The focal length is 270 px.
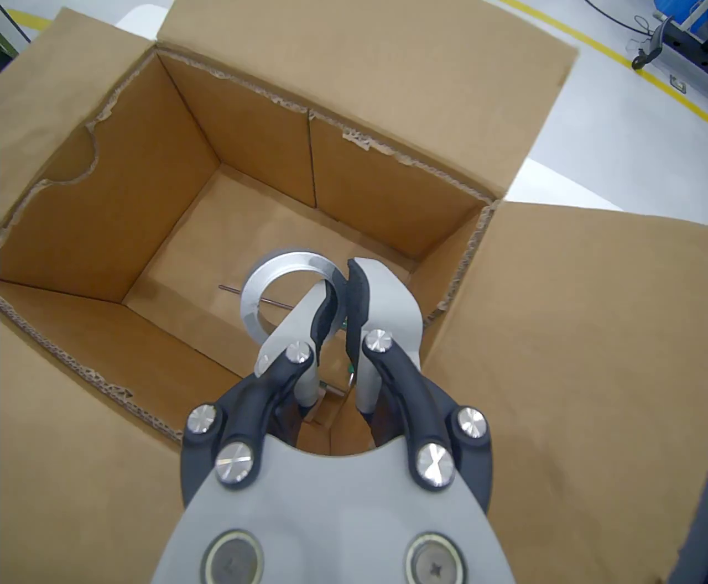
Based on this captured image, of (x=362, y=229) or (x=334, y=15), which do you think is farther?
(x=362, y=229)

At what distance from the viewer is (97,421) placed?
136 mm

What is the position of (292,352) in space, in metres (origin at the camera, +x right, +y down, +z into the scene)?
(-0.017, 0.023, 0.085)

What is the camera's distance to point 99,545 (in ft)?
0.39

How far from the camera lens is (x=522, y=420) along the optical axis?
116 mm

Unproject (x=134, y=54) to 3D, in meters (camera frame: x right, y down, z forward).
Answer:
(-0.169, -0.181, 0.192)

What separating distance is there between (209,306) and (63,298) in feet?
0.41

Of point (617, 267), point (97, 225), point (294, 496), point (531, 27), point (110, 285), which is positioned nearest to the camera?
point (294, 496)

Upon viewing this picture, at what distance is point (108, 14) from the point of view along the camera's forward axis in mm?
416

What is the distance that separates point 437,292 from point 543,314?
66mm

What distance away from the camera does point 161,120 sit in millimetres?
236

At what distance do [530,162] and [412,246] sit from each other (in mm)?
250

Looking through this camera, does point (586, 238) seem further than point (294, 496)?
Yes

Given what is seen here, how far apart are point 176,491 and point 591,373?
0.698 ft

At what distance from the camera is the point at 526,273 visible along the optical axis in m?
0.14

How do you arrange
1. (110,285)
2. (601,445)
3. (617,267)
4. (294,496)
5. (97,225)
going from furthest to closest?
(110,285)
(97,225)
(617,267)
(601,445)
(294,496)

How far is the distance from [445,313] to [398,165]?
0.365 feet

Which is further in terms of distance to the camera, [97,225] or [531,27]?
[97,225]

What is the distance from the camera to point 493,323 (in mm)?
141

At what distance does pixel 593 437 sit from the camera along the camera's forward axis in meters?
0.10

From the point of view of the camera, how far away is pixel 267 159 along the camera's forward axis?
10.73 inches

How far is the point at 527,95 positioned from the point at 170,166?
326 mm

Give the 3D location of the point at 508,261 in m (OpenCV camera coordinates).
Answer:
(0.097, -0.011, 0.153)
